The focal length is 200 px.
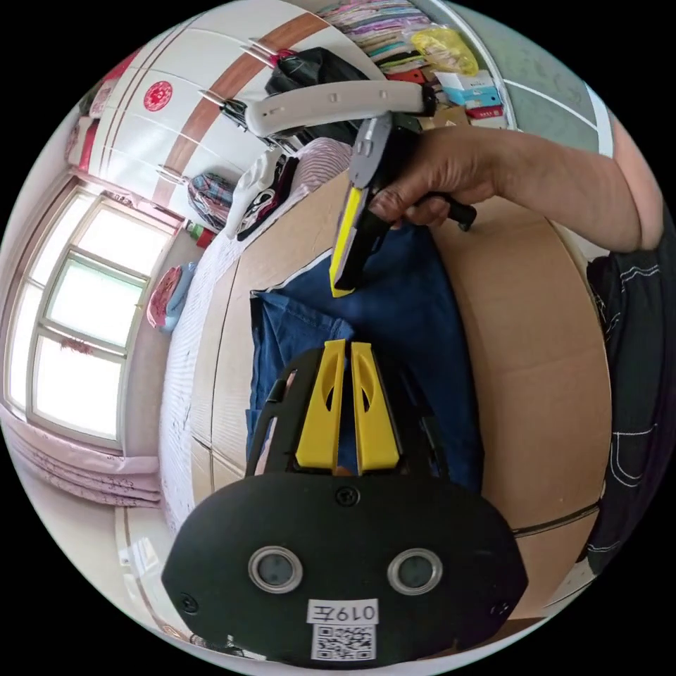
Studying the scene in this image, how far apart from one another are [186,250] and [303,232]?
387.3cm

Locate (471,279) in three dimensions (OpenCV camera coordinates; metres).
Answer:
(0.217, -0.107, 0.283)

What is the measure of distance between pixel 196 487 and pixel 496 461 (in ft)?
4.499

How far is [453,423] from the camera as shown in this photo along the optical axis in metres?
0.239

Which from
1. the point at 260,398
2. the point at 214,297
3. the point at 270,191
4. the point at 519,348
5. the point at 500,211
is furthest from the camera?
the point at 214,297

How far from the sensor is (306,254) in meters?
0.567

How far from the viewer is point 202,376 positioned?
35.61 inches

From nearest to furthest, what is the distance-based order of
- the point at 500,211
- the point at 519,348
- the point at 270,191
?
the point at 519,348
the point at 500,211
the point at 270,191

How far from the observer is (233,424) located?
60.1 cm

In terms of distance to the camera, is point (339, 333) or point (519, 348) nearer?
point (519, 348)

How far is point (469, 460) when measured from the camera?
8.28 inches

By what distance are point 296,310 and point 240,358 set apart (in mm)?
357

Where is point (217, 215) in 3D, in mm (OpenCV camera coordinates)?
(-1892, -1918, 2263)

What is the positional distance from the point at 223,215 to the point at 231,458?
319.5 cm

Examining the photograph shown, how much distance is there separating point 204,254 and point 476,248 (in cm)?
303.5

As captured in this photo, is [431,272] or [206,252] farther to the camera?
[206,252]

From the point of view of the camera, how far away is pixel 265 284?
0.680 m

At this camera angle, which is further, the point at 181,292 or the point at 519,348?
the point at 181,292

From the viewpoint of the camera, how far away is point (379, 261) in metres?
0.369

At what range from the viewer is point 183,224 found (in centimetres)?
265.7

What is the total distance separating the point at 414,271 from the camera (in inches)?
12.88

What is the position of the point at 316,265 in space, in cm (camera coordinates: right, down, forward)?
(-6.7, -19.4, 47.7)

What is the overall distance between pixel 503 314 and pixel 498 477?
24.3cm
